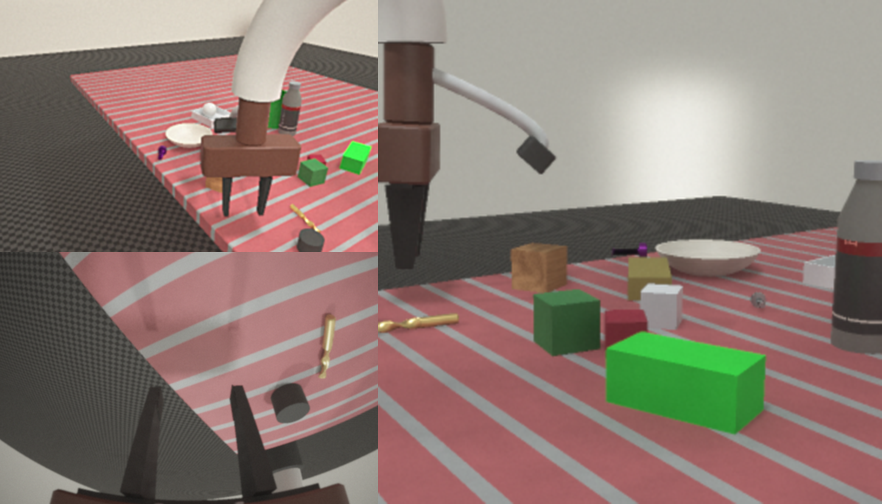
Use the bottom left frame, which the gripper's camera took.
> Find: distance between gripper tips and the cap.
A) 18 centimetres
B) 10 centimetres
B
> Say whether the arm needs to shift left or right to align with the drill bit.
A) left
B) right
B
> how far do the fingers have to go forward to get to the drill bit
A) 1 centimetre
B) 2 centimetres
B
